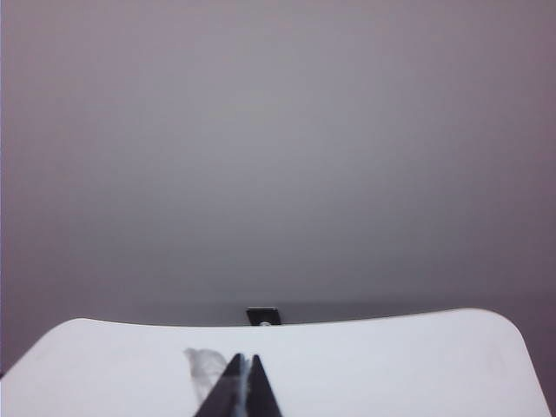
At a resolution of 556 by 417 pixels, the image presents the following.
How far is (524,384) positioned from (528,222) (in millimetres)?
406

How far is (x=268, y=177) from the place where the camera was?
2.694 feet

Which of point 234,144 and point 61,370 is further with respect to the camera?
point 234,144

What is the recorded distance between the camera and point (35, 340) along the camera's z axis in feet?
4.446

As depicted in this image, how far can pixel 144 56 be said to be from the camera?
2.492 ft

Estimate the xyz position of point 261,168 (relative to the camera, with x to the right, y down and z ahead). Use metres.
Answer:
(-0.044, -0.079, 0.815)

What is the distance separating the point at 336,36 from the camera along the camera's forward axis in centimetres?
65.5

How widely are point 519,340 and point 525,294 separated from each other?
0.409m

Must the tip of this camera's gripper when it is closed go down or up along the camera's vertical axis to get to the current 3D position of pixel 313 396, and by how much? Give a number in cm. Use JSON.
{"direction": "down", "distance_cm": 17.6}

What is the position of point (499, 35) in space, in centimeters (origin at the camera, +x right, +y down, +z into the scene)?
(32.4, -25.7, 59.1)

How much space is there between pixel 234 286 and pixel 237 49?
56.9cm

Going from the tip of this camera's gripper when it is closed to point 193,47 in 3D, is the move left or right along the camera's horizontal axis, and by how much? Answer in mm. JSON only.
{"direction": "left", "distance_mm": 156}

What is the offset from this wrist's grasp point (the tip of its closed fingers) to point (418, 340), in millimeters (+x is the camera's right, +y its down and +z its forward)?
(172, 124, 382)

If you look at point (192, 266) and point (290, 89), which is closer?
point (290, 89)

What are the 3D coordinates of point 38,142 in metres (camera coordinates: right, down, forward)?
(-0.571, -0.152, 0.927)

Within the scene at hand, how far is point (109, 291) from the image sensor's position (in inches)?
44.76

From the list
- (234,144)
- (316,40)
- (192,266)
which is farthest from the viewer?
(192,266)

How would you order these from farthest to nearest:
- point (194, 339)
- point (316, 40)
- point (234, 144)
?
point (234, 144) → point (316, 40) → point (194, 339)

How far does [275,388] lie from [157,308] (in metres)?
0.748

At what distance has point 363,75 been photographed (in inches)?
26.53

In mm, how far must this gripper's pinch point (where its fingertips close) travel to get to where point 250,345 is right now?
470

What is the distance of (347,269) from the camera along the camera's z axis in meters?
0.881

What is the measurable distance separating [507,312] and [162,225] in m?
0.789

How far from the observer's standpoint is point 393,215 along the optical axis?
0.785 metres

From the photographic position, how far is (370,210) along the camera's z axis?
2.603 feet

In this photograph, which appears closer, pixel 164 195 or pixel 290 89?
pixel 290 89

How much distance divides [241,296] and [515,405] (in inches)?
28.23
